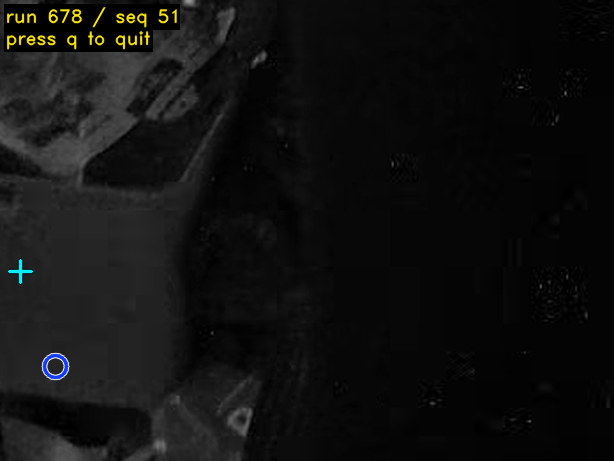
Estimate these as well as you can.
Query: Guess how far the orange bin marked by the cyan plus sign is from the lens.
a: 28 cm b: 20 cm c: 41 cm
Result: c
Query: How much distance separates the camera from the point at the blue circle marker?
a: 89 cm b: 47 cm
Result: b
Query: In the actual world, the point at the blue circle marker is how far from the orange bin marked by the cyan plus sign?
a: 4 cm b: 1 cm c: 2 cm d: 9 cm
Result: d
